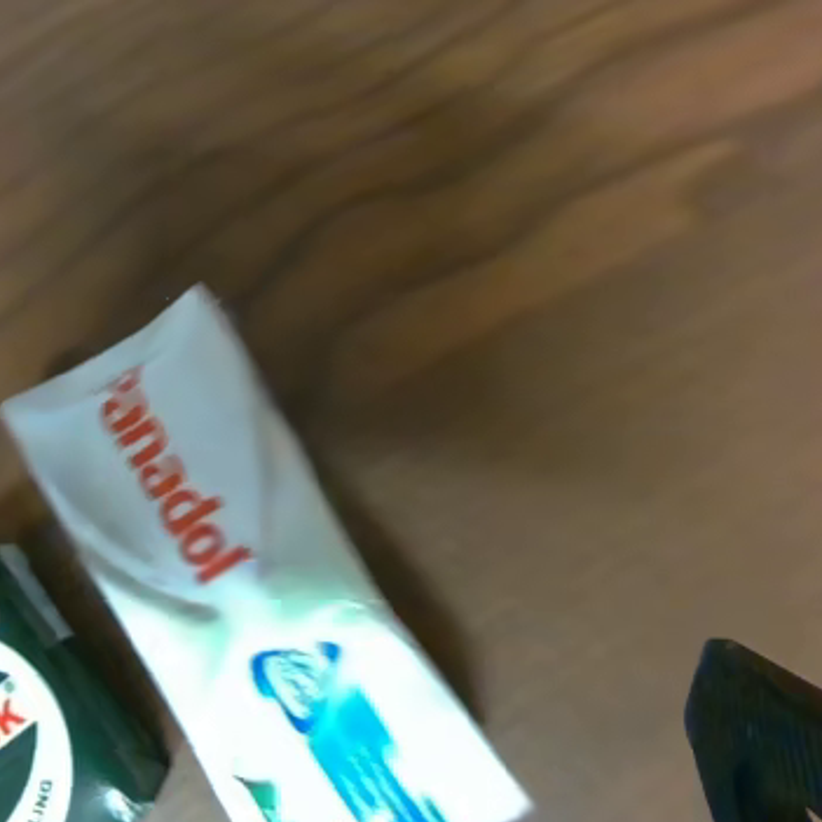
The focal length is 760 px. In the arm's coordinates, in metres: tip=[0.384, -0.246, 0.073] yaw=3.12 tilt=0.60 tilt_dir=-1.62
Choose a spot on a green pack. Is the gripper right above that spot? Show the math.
Green pack: pixel (15, 727)
Spot straight below the gripper: (307, 650)
Offset right in the image ~ -0.056 m
Offset up in the image ~ -0.015 m
Image right, in the arm's axes = (cos(yaw), sin(yaw)) = (cos(3.12), sin(3.12)) = (-1.000, 0.022)
Image up, in the arm's axes = (-sin(yaw), cos(yaw)) = (-0.022, -1.000)
Move = offset right * image right + offset up * image up = -0.056 * (-1.000, 0.022) + (-0.015) * (-0.022, -1.000) = (0.056, 0.014) m
New position = tip + move = (0.384, -0.246) + (0.056, 0.014) = (0.440, -0.232) m
Distance to move = sqrt(0.056**2 + 0.014**2) = 0.058 m
Lined up (within 0.02 m)? 0.058 >= 0.02, so no
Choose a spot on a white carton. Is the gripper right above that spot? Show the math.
White carton: pixel (211, 610)
Spot straight below the gripper: (307, 650)
Offset right in the image ~ -0.018 m
Offset up in the image ~ 0.008 m
Image right, in the arm's axes = (cos(yaw), sin(yaw)) = (cos(3.12), sin(3.12)) = (-1.000, 0.022)
Image up, in the arm's axes = (-sin(yaw), cos(yaw)) = (-0.022, -1.000)
Move = offset right * image right + offset up * image up = -0.018 * (-1.000, 0.022) + 0.008 * (-0.022, -1.000) = (0.018, -0.008) m
New position = tip + move = (0.384, -0.246) + (0.018, -0.008) = (0.402, -0.254) m
Distance to move = sqrt(0.018**2 + (-0.008)**2) = 0.01970 m
Lined up (within 0.02 m)? 0.01970 < 0.02, so yes
